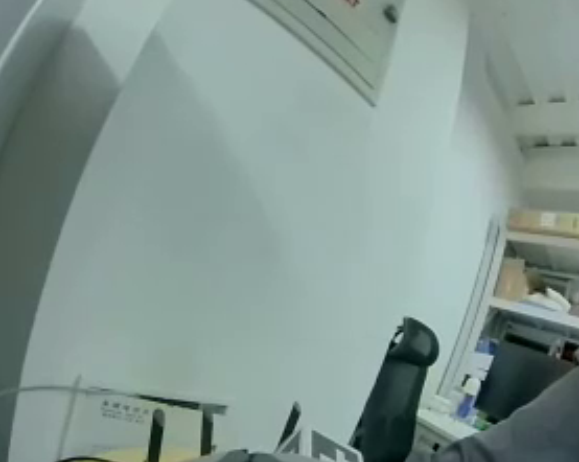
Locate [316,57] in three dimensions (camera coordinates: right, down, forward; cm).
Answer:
(6.5, -39.3, 69.6)

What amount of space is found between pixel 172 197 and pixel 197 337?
10.43 inches

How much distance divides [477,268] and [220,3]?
1.935m

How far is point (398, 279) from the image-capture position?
923 millimetres

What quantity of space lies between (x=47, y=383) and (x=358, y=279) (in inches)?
28.76

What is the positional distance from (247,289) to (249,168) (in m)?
0.238

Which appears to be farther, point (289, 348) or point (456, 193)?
point (456, 193)

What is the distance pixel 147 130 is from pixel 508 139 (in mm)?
2502

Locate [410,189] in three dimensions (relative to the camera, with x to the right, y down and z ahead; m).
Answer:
(0.358, -0.130, 0.931)

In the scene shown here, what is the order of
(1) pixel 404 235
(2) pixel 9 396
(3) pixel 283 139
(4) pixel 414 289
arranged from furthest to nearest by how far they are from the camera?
(4) pixel 414 289
(1) pixel 404 235
(3) pixel 283 139
(2) pixel 9 396

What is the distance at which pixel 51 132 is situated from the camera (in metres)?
0.487

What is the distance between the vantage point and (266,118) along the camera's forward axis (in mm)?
626

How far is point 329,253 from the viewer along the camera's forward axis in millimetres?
745

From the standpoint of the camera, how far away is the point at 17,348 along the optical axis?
38.5cm

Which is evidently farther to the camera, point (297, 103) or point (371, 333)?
point (371, 333)

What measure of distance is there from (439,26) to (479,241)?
1.275 metres

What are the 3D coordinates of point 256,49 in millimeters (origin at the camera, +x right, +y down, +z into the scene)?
(-60, -364, 605)

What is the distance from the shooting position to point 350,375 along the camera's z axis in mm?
833

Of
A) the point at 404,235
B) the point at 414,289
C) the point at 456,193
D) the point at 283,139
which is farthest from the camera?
the point at 456,193

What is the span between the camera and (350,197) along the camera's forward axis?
776 millimetres

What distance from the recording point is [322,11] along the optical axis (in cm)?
69.5

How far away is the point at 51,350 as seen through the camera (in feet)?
1.309

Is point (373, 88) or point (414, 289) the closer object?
point (373, 88)
